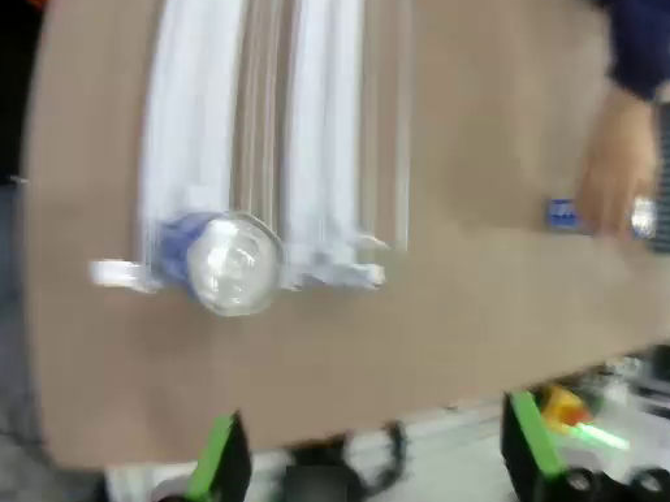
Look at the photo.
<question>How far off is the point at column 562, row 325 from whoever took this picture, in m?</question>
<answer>Approx. 0.593 m.</answer>
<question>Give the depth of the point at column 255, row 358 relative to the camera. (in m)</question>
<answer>Approx. 0.388 m.</answer>
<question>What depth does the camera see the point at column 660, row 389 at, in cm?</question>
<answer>Approx. 222.2 cm.</answer>
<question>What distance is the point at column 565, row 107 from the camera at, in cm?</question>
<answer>Approx. 59.4 cm.</answer>
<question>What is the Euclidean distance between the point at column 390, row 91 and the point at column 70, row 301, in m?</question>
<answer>Approx. 0.345 m.</answer>
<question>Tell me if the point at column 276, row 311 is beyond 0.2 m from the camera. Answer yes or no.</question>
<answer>Yes.</answer>
